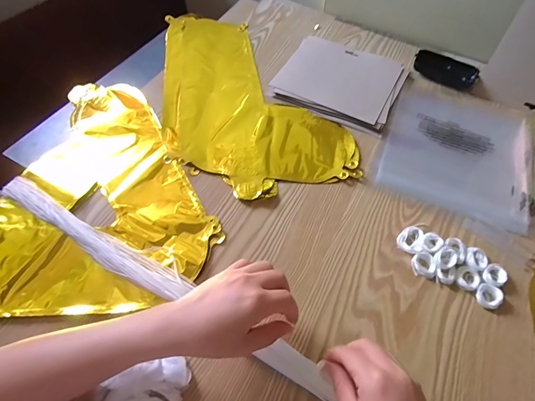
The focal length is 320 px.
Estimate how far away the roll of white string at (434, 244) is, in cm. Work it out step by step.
Opposite edges: (422, 243), (444, 243)
Real size ≈ 2.7 cm
Size in pixels = 444 - 422 = 22 px
Depth = focal length · real size / size in pixels = 320 · 2.7 / 22 = 39.3 cm
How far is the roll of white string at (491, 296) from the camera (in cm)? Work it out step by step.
Opposite edges: (475, 296), (504, 296)
Real size ≈ 3.3 cm
Size in pixels = 504 - 475 = 29 px
Depth = focal length · real size / size in pixels = 320 · 3.3 / 29 = 36.4 cm
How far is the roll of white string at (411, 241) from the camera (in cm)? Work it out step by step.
Opposite edges: (412, 225), (412, 254)
Real size ≈ 3.6 cm
Size in pixels = 254 - 225 = 29 px
Depth = focal length · real size / size in pixels = 320 · 3.6 / 29 = 39.7 cm
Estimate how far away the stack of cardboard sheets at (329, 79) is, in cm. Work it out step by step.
Opposite edges: (281, 67), (391, 105)
Real size ≈ 20.8 cm
Size in pixels = √((391 - 281)² + (105 - 67)²) = 116 px
Depth = focal length · real size / size in pixels = 320 · 20.8 / 116 = 57.4 cm
